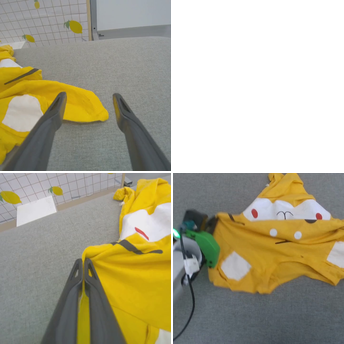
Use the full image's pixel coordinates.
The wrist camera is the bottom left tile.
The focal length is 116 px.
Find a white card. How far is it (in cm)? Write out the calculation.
Pixel: (35, 209)
Edges: (16, 216), (54, 203)
Size in the image = √((54 - 16)² + (216 - 203)²) = 40 px
Actual size ≈ 21.6 cm
Distance from the camera = focal length × actual size / size in the image = 116 × 21.6 / 40 = 62.6 cm
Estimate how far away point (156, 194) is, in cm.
20.0
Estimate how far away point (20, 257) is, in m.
0.195
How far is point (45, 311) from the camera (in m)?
0.141
